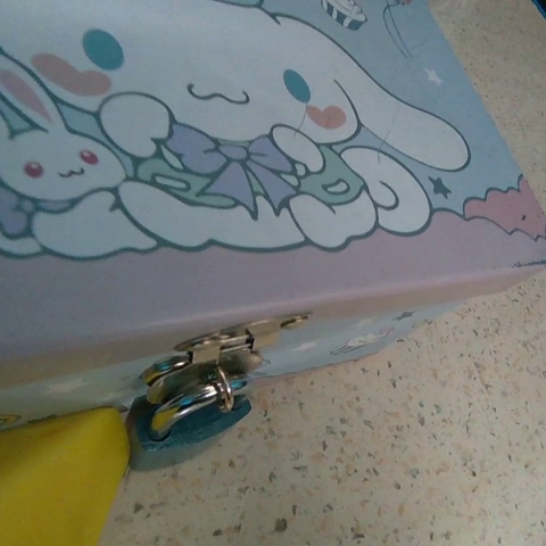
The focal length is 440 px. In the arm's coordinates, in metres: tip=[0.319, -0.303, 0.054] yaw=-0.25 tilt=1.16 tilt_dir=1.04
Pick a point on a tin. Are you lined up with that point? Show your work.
Tin: at (315, 283)
Going straight down, the gripper lands at: (263, 468)
Offset right in the image: about -0.025 m, after correcting for the viewing angle (in raw pixels, the point is right of the landing spot)
Offset up in the image: about 0.011 m
Image right, in the arm's axes = (cos(yaw), sin(yaw)) = (cos(-0.25), sin(-0.25)) = (0.969, -0.247)
Image up, in the arm's axes = (-sin(yaw), cos(yaw)) = (0.247, 0.969)
Move = offset right * image right + offset up * image up = -0.025 * (0.969, -0.247) + 0.011 * (0.247, 0.969) = (-0.022, 0.017) m
Goal = tip + move = (0.319, -0.303) + (-0.022, 0.017) = (0.297, -0.286) m
Length of the move = sqrt((-0.022)^2 + 0.017^2) = 0.028 m
Lined up (within 0.02 m)? 0.028 >= 0.02, so no
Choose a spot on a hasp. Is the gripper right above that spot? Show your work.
Hasp: at (228, 341)
Going straight down, the gripper lands at: (263, 468)
Offset right in the image: about -0.032 m
Offset up in the image: about 0.005 m
Image right, in the arm's axes = (cos(yaw), sin(yaw)) = (cos(-0.25), sin(-0.25)) = (0.969, -0.247)
Image up, in the arm's axes = (-sin(yaw), cos(yaw)) = (0.247, 0.969)
Move = offset right * image right + offset up * image up = -0.032 * (0.969, -0.247) + 0.005 * (0.247, 0.969) = (-0.030, 0.013) m
Goal = tip + move = (0.319, -0.303) + (-0.030, 0.013) = (0.289, -0.290) m
Length of the move = sqrt((-0.030)^2 + 0.013^2) = 0.033 m
Lined up (within 0.02 m)? 0.033 >= 0.02, so no
